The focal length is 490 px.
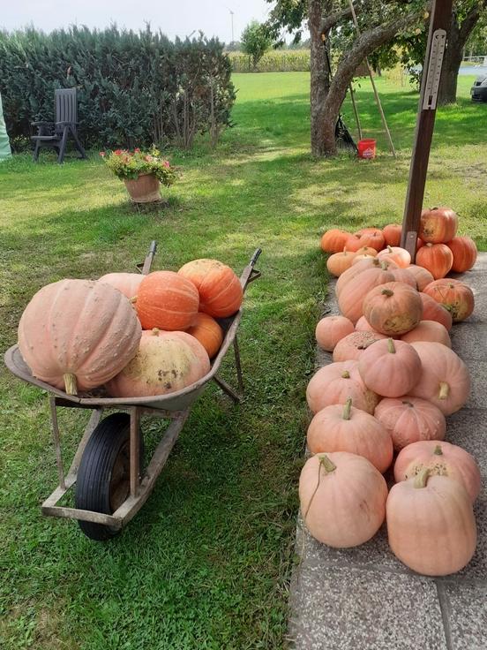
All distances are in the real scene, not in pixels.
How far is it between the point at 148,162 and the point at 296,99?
53.0 ft

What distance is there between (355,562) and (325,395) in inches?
30.8

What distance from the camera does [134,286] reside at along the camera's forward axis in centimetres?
244

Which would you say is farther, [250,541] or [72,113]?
[72,113]

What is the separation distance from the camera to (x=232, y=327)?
239 cm

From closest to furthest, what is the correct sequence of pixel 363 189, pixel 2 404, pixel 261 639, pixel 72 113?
pixel 261 639, pixel 2 404, pixel 363 189, pixel 72 113

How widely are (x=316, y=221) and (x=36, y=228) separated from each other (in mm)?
3668

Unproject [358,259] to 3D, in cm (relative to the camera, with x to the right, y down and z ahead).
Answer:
(91, -52, 387)

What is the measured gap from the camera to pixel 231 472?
8.09 feet

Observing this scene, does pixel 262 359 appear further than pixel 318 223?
No

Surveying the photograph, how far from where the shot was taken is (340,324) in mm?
3090

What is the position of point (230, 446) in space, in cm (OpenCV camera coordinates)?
(-7, 65, 264)

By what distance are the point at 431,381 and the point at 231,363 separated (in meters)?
1.41

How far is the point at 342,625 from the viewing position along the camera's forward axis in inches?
64.7

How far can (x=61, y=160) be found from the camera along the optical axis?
10.5 meters

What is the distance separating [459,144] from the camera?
10477 mm

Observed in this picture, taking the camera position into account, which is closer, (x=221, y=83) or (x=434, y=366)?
(x=434, y=366)

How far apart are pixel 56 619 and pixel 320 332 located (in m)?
2.08

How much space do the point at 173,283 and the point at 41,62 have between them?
1130cm

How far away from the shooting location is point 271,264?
4988 millimetres

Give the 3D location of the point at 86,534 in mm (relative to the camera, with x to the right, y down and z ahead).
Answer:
(-636, 851, 1994)

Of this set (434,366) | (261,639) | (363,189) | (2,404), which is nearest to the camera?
(261,639)

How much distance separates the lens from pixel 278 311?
4.02 metres
